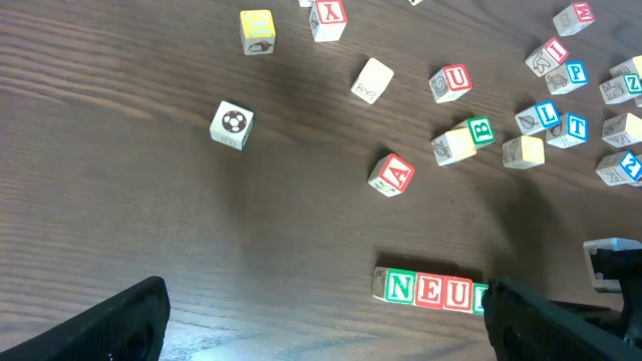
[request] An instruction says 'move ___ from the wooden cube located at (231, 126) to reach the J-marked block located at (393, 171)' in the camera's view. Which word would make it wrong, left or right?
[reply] left
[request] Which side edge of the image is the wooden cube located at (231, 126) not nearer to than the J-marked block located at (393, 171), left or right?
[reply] right
